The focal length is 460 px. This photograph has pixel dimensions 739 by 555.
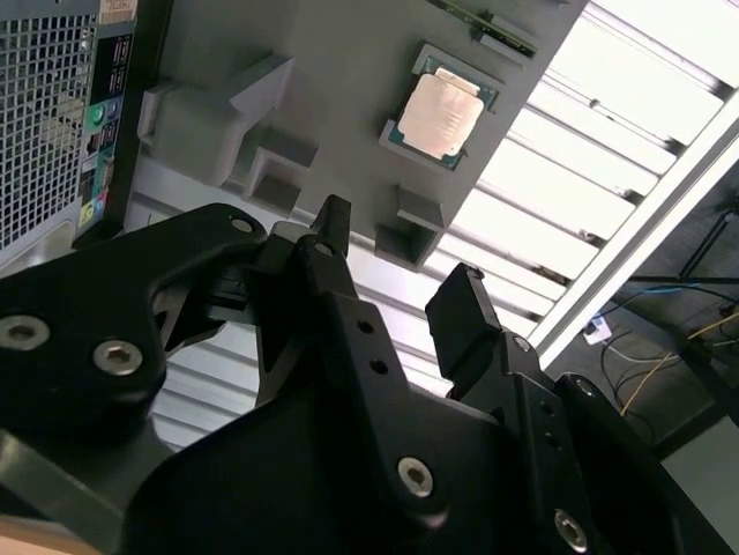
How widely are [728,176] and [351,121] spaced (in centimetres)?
124.7

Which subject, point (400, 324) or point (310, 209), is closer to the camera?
point (310, 209)

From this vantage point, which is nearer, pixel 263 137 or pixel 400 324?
pixel 263 137

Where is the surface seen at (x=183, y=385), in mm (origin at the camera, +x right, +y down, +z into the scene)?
(-180, 107, 443)

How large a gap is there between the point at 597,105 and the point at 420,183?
123mm

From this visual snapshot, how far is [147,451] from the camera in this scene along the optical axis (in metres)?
0.061

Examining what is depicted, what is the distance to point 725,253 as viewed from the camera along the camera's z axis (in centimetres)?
122.4

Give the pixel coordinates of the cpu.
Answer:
[443,115]

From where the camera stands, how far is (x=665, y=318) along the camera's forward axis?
1356mm

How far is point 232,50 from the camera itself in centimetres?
27.8

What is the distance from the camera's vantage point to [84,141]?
10.32 inches

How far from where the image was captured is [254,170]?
279mm

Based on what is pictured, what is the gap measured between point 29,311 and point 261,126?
26.1 cm

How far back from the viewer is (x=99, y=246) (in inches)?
3.17

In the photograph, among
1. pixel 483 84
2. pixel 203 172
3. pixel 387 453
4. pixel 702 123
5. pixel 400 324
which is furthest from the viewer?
pixel 400 324

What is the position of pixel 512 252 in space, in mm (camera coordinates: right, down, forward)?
(111, -17, 353)

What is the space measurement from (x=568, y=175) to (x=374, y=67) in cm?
15.3

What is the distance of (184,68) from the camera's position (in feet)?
0.932
